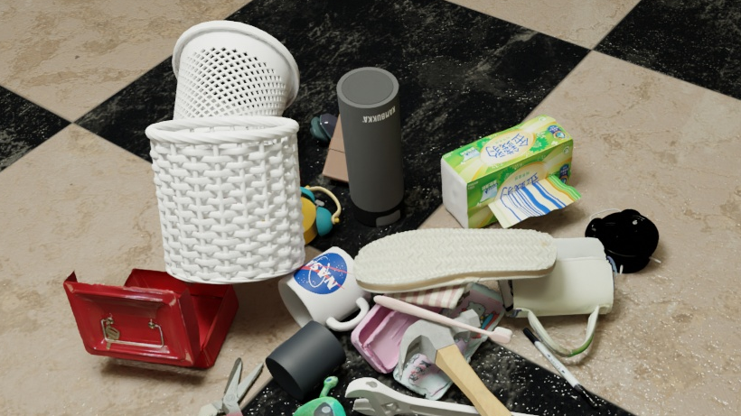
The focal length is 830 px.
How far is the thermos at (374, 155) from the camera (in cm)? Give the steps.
Opposite edges: (367, 66), (377, 226)
Real size across the line of sight ≈ 23.1 cm
Size in pixels = √((377 - 367)² + (226 - 66)²) = 160 px
Depth = focal length × real size / size in pixels = 830 × 23.1 / 160 = 119.8 cm
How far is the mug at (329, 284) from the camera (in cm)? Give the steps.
Opposite edges: (310, 259), (352, 330)
Real size across the line of sight ≈ 11.1 cm
Size in pixels = √((352 - 310)² + (330 - 259)²) = 82 px
Depth = focal length × real size / size in pixels = 830 × 11.1 / 82 = 112.4 cm
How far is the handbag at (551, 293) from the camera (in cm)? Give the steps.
Opposite edges: (513, 316), (601, 243)
Real size across the line of sight ≈ 15.3 cm
Size in pixels = √((601 - 513)² + (316 - 243)²) = 114 px
Depth = focal length × real size / size in pixels = 830 × 15.3 / 114 = 111.4 cm
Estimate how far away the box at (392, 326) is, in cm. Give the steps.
Opposite edges: (486, 285), (408, 389)
Real size across the line of sight ≈ 17.6 cm
Size in pixels = √((486 - 408)² + (389 - 285)²) = 130 px
Depth = focal length × real size / size in pixels = 830 × 17.6 / 130 = 112.4 cm
